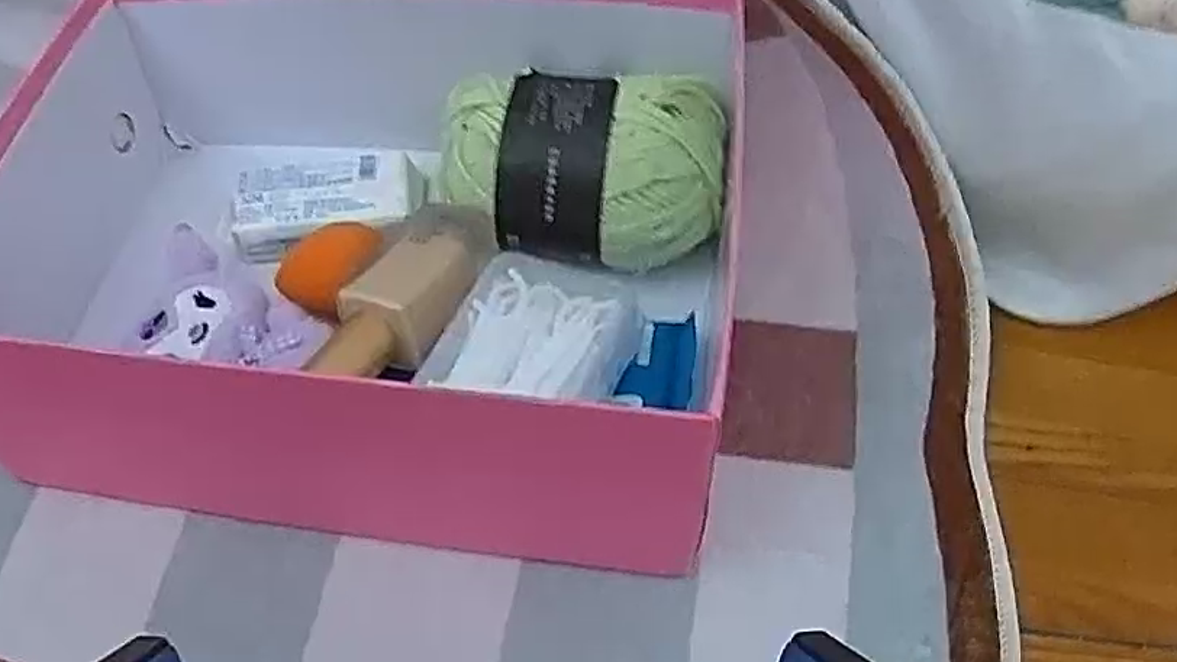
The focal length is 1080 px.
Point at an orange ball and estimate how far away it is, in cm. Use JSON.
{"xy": [325, 262], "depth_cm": 42.7}
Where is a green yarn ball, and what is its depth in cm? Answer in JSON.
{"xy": [663, 171], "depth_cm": 39.7}
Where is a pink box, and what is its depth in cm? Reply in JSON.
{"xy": [131, 125], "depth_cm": 48.6}
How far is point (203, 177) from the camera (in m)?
0.508
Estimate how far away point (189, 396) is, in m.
0.328
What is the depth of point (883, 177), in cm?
41.4
